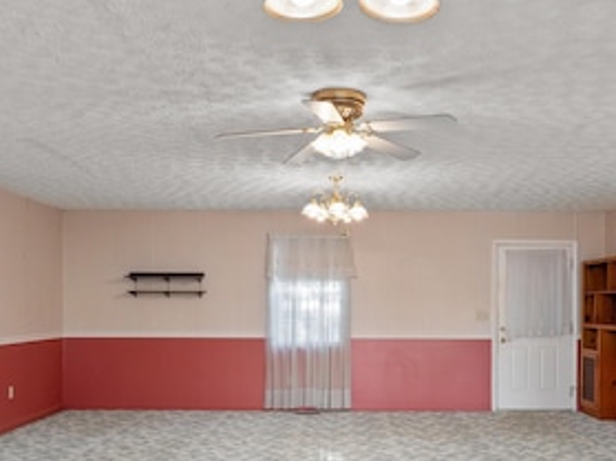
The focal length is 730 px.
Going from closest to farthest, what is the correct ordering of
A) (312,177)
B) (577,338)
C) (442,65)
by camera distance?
(442,65) → (312,177) → (577,338)

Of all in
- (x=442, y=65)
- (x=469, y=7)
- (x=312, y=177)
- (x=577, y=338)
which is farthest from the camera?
(x=577, y=338)

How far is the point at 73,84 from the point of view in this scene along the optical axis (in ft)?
13.0

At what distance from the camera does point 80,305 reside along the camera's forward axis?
9.09m

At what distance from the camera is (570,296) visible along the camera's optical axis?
885 centimetres

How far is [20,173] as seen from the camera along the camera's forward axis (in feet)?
21.5

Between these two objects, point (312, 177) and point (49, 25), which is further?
point (312, 177)

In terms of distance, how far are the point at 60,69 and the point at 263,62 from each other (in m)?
1.01

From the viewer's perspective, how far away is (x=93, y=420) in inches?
325

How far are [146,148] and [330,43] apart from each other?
2595 millimetres

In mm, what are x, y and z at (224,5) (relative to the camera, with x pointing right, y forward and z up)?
(-319, 2888, 858)

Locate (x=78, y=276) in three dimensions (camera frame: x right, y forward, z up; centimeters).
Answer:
(-282, 911, -58)

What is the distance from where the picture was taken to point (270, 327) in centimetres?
888

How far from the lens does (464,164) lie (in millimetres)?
5986

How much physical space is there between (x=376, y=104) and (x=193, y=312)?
212 inches

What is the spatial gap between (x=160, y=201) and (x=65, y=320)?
2109mm

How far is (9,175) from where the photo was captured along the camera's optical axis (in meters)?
6.67

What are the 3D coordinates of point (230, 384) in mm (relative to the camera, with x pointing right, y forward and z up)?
(-942, 8919, -1899)

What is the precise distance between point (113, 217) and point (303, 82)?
228 inches

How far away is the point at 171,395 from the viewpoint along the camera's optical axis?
8.96 metres

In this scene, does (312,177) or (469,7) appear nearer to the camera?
(469,7)

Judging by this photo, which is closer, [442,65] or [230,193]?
[442,65]

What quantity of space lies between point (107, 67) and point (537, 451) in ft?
16.3
